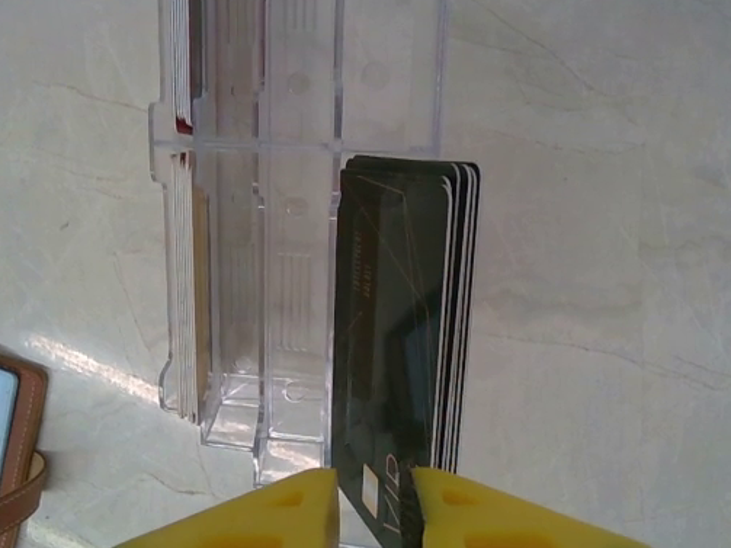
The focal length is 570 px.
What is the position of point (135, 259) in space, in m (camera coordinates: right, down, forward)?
(-0.095, -0.006, 0.236)

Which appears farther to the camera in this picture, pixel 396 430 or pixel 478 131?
pixel 478 131

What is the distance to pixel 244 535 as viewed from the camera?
69 mm

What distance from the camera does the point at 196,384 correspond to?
0.186m

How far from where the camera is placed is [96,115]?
0.226m

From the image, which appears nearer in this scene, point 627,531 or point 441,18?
point 441,18

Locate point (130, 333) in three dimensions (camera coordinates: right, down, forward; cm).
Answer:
(-10.1, 2.6, 24.3)

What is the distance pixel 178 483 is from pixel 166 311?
0.265 ft

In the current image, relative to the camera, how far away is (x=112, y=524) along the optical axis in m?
0.264

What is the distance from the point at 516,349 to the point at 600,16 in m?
0.126

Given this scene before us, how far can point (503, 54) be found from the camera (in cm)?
20.7

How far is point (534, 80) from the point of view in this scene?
0.680ft

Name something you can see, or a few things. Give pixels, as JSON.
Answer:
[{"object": "clear plastic box", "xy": [268, 150]}]

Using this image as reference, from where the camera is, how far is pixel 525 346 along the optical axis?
0.745 feet

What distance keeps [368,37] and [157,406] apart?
17.6 cm

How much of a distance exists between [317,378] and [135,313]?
8.2cm

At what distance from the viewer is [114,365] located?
9.74 inches
